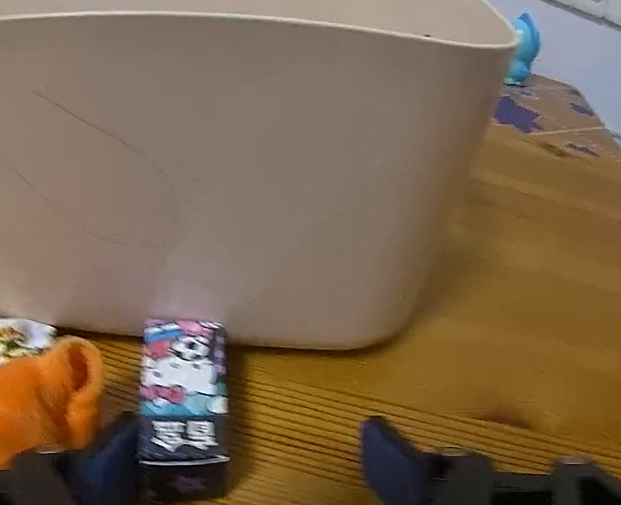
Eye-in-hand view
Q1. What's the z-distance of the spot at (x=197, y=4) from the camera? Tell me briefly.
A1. The depth is 29cm.

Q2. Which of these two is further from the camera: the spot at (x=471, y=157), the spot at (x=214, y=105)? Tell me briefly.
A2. Looks like the spot at (x=471, y=157).

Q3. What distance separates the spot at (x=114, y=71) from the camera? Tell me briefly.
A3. I'd say 11cm.

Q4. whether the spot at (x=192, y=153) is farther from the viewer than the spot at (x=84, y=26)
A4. yes

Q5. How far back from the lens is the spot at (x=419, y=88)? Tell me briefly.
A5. Somewhere near 12cm.

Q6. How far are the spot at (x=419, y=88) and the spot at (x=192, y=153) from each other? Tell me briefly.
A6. roughly 6cm

